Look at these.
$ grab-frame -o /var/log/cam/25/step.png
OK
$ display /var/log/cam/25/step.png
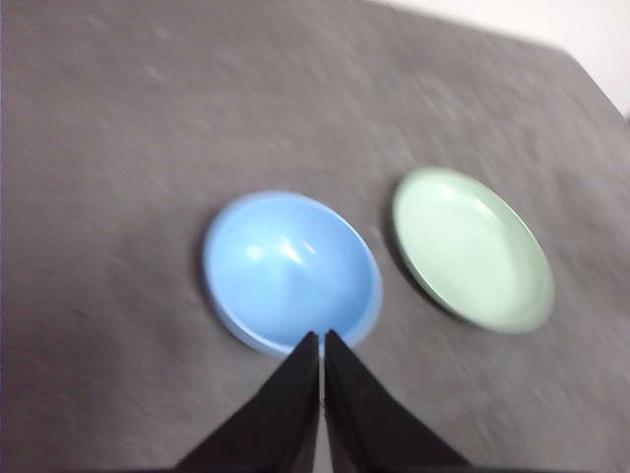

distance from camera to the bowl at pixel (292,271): 38.2 cm.
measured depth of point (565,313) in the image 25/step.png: 52.5 cm.
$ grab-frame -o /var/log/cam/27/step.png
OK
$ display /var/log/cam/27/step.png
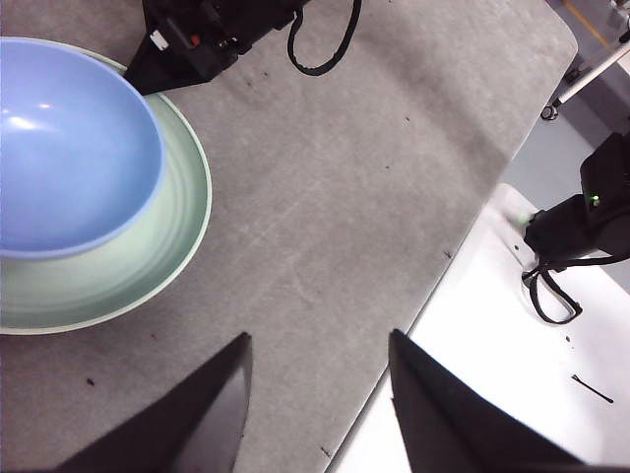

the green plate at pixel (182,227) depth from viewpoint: 31.6 cm.
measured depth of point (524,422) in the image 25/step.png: 41.2 cm.
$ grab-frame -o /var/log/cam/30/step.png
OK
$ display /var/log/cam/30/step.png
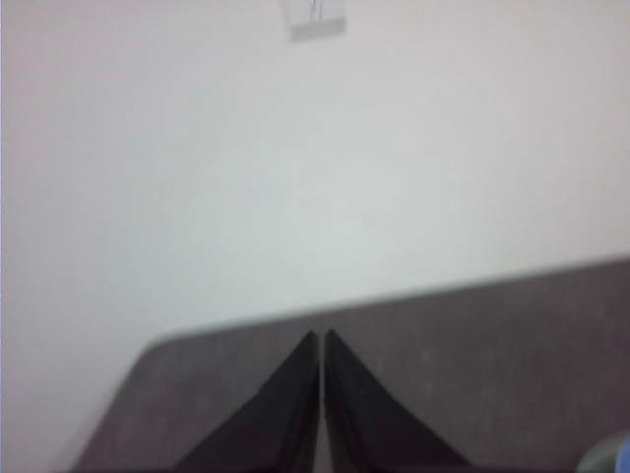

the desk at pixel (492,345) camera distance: 62.4 cm.
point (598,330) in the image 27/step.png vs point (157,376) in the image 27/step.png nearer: Point (157,376) in the image 27/step.png.
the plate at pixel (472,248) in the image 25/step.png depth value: 51.2 cm.
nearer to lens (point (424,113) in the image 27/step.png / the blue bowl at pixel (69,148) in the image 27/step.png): The blue bowl at pixel (69,148) in the image 27/step.png.
